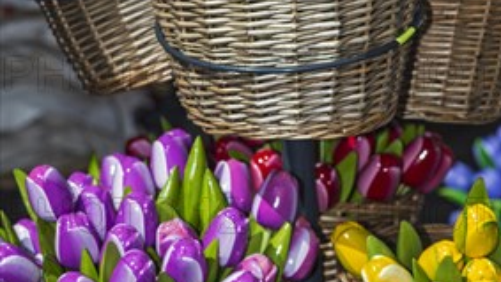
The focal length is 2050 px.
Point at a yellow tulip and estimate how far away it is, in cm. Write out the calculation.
Pixel: (477, 231)
Edges: (475, 256), (478, 203)
Apparent span = √((478 - 475)² + (256 - 203)²) = 53 px
Real span ≈ 5.2 cm
Depth = focal length × real span / apparent span = 2050 × 5.2 / 53 = 201.1 cm
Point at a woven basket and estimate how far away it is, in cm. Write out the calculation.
Pixel: (287, 32)
Edges: (160, 36), (415, 25)
Apparent span = √((415 - 160)² + (36 - 25)²) = 255 px
Real span ≈ 23.8 cm
Depth = focal length × real span / apparent span = 2050 × 23.8 / 255 = 191.3 cm
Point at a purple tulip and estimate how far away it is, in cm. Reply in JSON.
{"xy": [301, 252], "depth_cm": 203.9}
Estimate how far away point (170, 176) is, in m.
2.058
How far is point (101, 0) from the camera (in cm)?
218.9
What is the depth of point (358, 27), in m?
1.914
